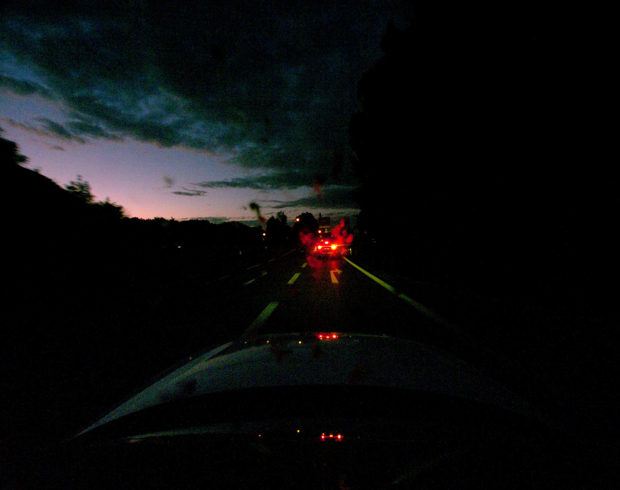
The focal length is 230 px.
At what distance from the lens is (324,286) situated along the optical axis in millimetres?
8515

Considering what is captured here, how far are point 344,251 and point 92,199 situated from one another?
111 feet

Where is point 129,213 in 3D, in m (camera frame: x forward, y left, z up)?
(35.32, 28.11, 4.56)

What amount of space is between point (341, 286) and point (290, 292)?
189cm

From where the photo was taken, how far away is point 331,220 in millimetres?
49766

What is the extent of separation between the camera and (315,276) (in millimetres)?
10940

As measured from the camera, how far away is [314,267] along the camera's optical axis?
15063 millimetres

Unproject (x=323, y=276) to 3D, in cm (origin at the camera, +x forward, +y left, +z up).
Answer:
(1069, -43, -152)

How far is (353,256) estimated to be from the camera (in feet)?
82.4

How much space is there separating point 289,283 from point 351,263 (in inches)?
345

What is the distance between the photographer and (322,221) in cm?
4988

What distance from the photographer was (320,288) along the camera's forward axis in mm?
7994

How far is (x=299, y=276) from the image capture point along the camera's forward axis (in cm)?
1080

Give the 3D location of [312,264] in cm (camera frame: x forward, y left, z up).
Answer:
(1654, 13, -147)

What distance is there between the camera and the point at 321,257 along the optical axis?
23.6m
